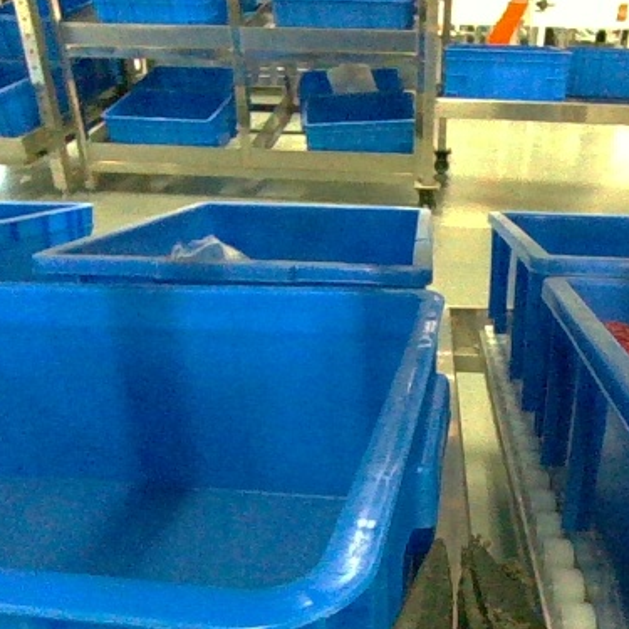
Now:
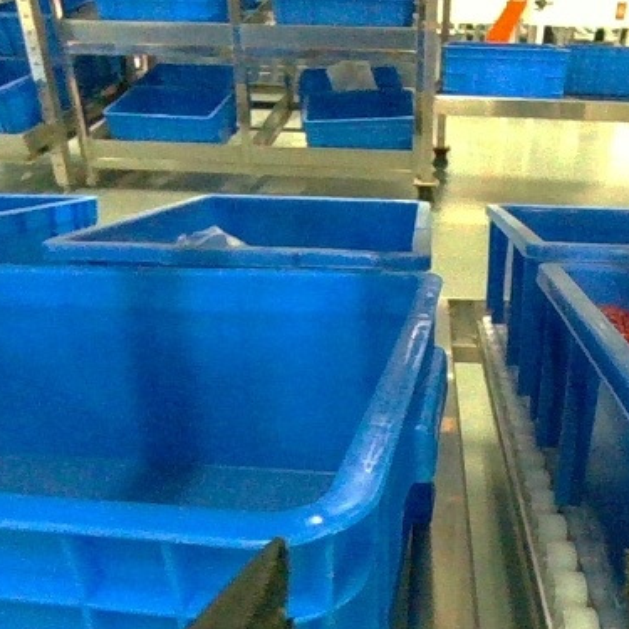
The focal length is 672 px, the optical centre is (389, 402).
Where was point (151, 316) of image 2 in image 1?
[142, 334]
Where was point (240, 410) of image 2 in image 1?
[235, 431]
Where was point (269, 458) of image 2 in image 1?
[265, 481]
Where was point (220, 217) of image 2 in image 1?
[217, 225]
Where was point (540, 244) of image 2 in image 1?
[545, 257]
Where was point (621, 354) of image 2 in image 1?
out of view
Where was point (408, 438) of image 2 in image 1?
[409, 483]
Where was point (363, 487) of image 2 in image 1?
[359, 556]
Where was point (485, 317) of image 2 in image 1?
[487, 327]
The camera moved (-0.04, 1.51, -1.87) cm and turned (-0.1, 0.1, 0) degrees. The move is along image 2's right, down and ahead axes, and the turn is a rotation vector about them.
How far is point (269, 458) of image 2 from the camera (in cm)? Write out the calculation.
In image 1: (265, 481)
Lens distortion: small
Corrected for the turn = (265, 481) rotated by (0.1, -0.1, 0) degrees = (264, 480)
Parallax in y = 480 - 458 = 22 px
Pixels from centre = 480 - 402 = 78 px
Depth = (focal length × move down - pixels from centre × move ahead) / parallax = (672 × 1.51 - 78 × (-1.87)) / 22 = (1014.72 - (-145.86)) / 22 = 1160.58 / 22 = 52.8 cm
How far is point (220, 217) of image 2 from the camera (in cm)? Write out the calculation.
In image 1: (217, 225)
Lens distortion: small
Corrected for the turn = (217, 225) rotated by (0.1, -0.1, 0) degrees = (216, 224)
Parallax in y = 224 - 217 = 7 px, too small to triangulate
Depth ≈ 102.9 cm
